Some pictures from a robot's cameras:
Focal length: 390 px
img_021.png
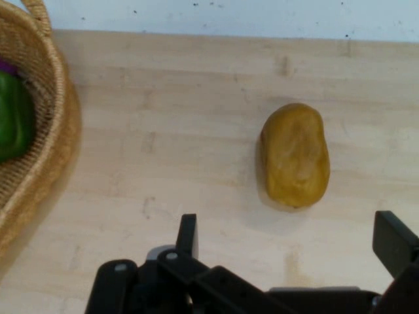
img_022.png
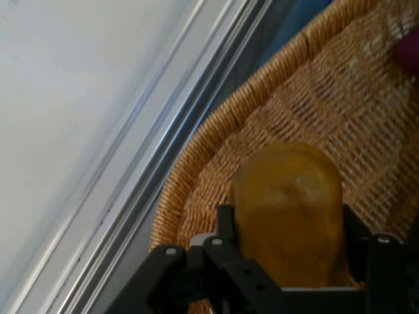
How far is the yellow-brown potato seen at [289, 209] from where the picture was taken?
6.2 inches
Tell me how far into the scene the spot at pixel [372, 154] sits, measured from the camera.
11.1 inches
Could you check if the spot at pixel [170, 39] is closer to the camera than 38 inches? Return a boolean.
true
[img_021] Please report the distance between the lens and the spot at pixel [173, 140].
16.3 inches
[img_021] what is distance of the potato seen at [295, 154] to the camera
13.3 inches
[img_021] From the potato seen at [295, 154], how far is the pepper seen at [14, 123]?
10.6 inches
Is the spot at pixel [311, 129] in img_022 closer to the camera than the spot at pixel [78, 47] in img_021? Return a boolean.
true
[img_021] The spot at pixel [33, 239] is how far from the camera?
15.6 inches
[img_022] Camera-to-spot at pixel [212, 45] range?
15.0 inches
